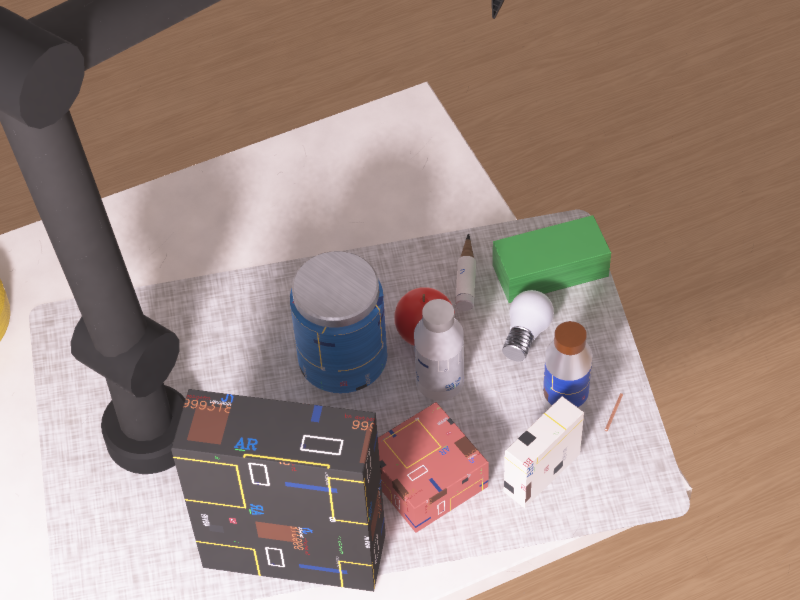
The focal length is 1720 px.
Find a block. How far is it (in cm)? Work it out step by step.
Location: (551, 258)
Opposite edges: (496, 273), (606, 244)
Apparent span = sqrt((606 - 496)^2 + (273 - 244)^2) = 114 px
Actual span ≈ 11.5 cm
Distance = focal length * actual span / apparent span = 1720 * 11.5 / 114 = 173.5 cm
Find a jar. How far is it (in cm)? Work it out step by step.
Location: (339, 322)
Opposite edges: (333, 251), (343, 392)
Apparent span = sqrt((343 - 333)^2 + (392 - 251)^2) = 141 px
Actual span ≈ 14.5 cm
Distance = focal length * actual span / apparent span = 1720 * 14.5 / 141 = 176.9 cm
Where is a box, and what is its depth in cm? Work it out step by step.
Location: (543, 452)
Opposite edges: (504, 489), (583, 412)
Apparent span = sqrt((583 - 504)^2 + (489 - 412)^2) = 110 px
Actual span ≈ 10.7 cm
Distance = focal length * actual span / apparent span = 1720 * 10.7 / 110 = 167.3 cm
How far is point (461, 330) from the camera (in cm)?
164.7
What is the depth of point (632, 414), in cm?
168.5
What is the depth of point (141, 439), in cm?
164.2
